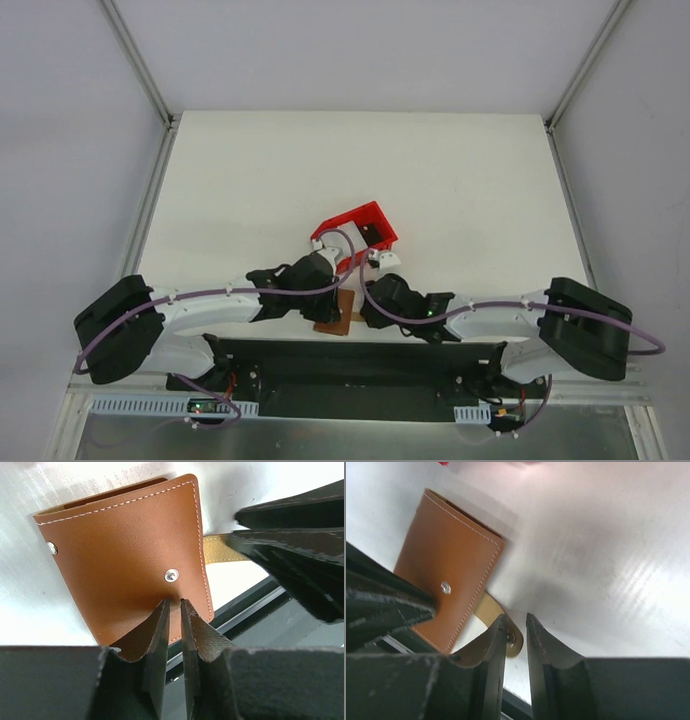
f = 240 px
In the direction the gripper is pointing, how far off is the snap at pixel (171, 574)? The forward distance from the fingertips along the tool axis to the snap at pixel (171, 574) is 1.0 cm.
